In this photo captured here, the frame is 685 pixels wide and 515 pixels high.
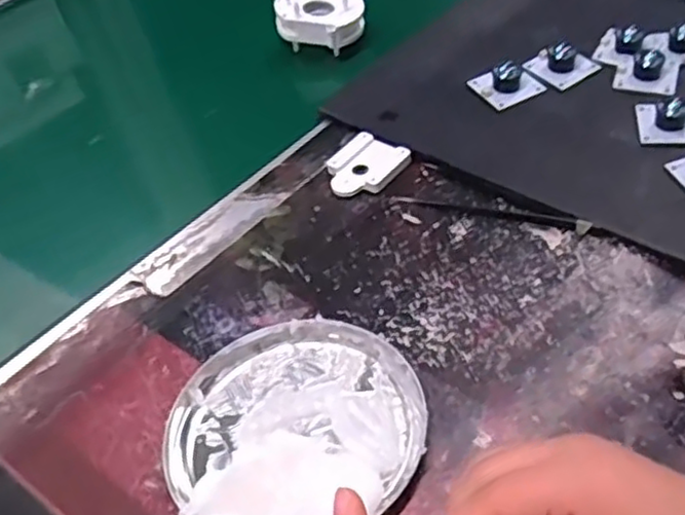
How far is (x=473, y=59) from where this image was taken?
22.00 inches

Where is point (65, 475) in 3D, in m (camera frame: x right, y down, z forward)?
(-0.139, 0.111, 0.366)

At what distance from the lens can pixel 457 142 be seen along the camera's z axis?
489 mm

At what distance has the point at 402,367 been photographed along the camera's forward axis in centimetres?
36.9

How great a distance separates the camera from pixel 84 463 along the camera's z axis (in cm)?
36.9

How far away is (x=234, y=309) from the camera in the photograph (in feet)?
1.397

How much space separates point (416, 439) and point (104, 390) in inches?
6.98

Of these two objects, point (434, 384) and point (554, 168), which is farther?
point (554, 168)

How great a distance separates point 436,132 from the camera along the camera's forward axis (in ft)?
1.641

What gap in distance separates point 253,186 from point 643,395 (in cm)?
29.1

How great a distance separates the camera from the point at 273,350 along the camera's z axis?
399 millimetres

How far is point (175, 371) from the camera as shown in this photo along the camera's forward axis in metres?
0.401

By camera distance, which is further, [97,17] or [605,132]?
[97,17]

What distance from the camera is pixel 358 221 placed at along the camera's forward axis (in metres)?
0.463

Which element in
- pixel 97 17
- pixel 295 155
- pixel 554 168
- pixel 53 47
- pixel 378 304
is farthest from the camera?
pixel 97 17

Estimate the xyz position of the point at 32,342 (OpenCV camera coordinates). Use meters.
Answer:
(-0.179, 0.051, 0.433)

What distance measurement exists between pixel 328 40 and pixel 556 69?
7.23 inches

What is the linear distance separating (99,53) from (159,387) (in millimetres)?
646

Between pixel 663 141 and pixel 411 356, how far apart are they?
0.240 m

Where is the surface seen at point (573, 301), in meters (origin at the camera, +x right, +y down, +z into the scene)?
(0.134, 0.025, 0.392)

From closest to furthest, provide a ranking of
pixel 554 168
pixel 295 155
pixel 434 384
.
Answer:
pixel 434 384 → pixel 554 168 → pixel 295 155

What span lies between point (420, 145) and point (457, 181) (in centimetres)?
4.3

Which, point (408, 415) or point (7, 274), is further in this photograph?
point (7, 274)
